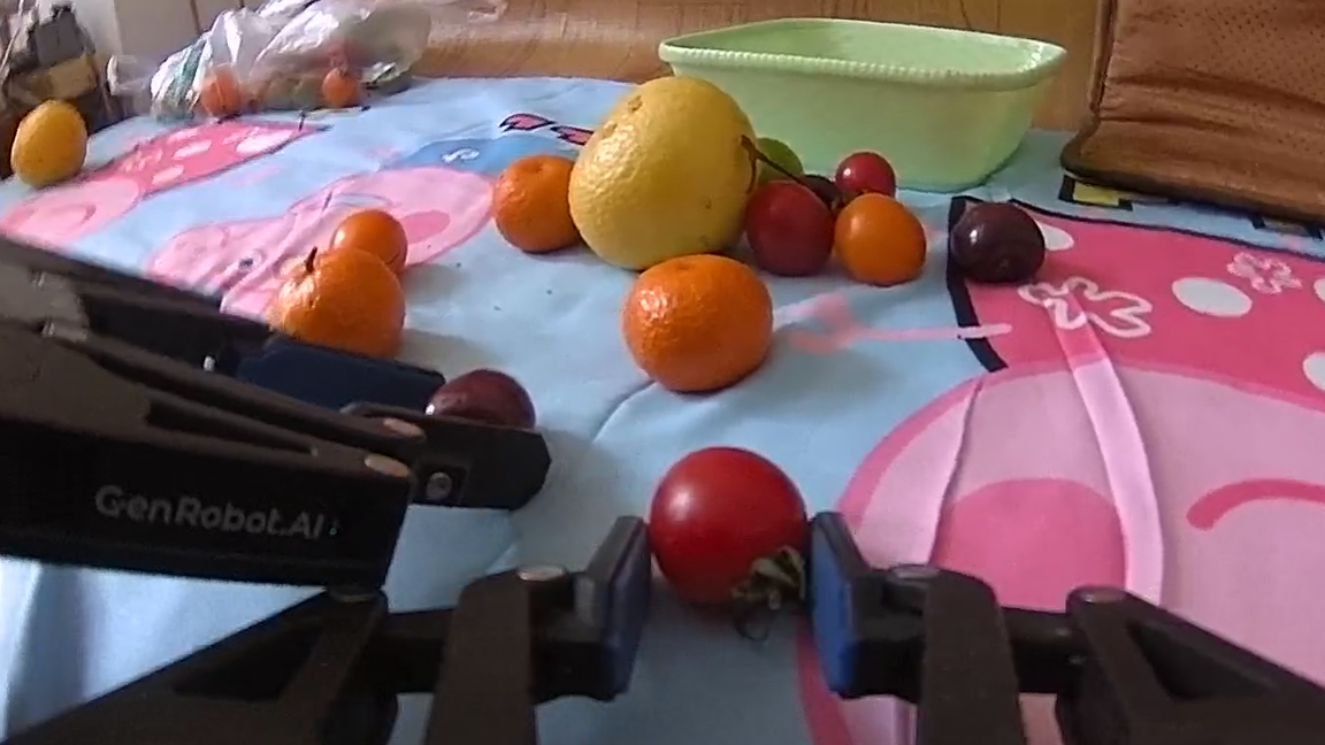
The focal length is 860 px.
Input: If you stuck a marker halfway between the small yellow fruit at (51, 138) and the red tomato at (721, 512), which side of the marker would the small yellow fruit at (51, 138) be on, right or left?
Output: left
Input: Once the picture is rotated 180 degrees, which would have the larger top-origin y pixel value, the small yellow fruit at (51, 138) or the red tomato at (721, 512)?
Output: the small yellow fruit
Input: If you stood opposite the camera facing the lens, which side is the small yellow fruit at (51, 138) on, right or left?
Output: right
